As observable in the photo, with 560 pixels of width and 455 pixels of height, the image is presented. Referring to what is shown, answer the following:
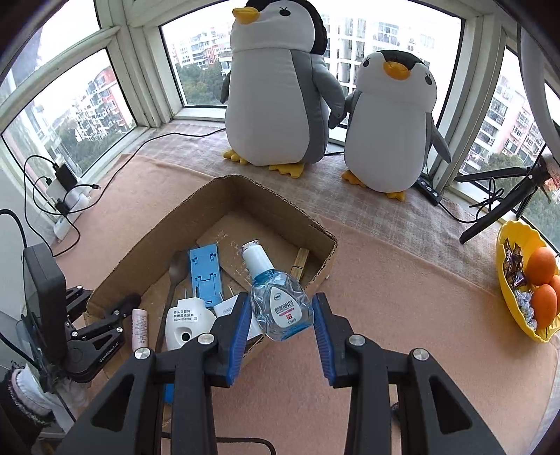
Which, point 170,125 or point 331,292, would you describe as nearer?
point 331,292

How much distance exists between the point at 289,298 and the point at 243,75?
295 millimetres

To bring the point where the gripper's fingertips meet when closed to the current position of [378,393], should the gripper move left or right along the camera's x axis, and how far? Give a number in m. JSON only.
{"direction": "right", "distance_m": 0.028}

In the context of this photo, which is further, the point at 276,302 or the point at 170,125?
the point at 170,125

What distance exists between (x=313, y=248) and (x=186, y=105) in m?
0.579

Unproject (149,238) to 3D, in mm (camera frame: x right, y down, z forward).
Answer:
(-153, -5, 218)

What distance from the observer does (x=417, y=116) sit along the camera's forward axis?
0.610 ft

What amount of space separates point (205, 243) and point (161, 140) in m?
0.391

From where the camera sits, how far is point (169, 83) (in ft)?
1.364

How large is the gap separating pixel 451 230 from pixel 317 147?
0.823 ft

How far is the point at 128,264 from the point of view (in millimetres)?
208

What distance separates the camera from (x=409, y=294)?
223 millimetres

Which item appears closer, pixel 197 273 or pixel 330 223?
pixel 197 273

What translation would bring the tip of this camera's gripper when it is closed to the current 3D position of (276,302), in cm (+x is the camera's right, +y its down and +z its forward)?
(-0.4, -0.4, -1.6)

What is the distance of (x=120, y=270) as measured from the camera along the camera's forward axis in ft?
0.662

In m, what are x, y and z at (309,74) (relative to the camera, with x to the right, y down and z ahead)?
(0.038, -0.221, 0.219)

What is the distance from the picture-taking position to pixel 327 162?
350 millimetres

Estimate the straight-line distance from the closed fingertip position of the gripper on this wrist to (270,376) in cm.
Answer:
11.8

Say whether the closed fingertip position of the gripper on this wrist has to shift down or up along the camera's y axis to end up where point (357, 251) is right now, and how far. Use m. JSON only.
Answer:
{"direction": "up", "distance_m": 0.026}

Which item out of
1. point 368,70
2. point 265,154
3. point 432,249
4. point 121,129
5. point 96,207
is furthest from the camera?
point 121,129

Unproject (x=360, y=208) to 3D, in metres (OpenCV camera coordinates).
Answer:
(0.114, -0.050, 0.294)

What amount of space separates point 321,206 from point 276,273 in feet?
0.650

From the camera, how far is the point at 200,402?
46 mm

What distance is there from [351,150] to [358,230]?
116 mm

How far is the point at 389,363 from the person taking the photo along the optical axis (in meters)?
0.065

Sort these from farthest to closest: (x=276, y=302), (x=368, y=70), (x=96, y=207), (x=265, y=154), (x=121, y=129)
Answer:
1. (x=121, y=129)
2. (x=96, y=207)
3. (x=265, y=154)
4. (x=368, y=70)
5. (x=276, y=302)

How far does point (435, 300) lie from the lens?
21.4 cm
